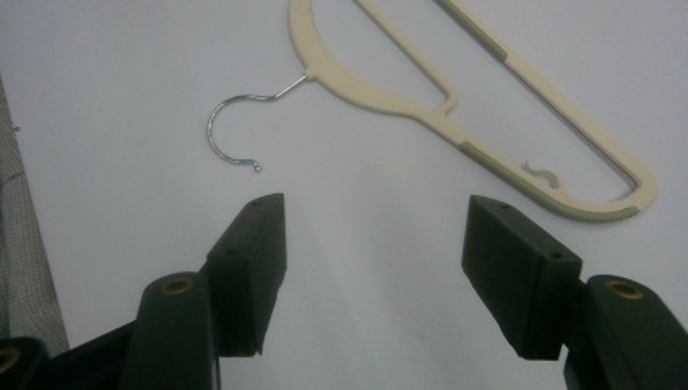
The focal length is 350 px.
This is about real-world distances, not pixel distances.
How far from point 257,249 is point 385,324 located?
141 millimetres

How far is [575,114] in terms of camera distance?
243 mm

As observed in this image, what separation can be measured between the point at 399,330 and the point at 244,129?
0.502 feet

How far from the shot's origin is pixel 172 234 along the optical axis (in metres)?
0.202

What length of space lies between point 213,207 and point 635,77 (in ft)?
1.036

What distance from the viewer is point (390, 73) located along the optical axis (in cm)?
24.3

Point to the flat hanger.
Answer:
(349, 83)

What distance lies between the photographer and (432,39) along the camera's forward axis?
0.255 metres

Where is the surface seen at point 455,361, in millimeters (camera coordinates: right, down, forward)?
(62, 91, 194)

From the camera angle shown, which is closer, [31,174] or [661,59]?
[31,174]

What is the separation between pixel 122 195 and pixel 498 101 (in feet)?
0.822

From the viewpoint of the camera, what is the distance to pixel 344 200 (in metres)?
0.215

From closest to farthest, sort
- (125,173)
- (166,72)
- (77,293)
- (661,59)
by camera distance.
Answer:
(77,293)
(125,173)
(166,72)
(661,59)

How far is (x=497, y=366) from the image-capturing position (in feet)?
0.639

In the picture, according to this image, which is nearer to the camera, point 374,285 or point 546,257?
point 546,257

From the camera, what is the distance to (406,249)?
0.210 m

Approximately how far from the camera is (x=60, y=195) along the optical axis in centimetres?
20.3

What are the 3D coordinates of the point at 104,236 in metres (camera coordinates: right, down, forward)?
(-0.135, 0.023, 0.199)
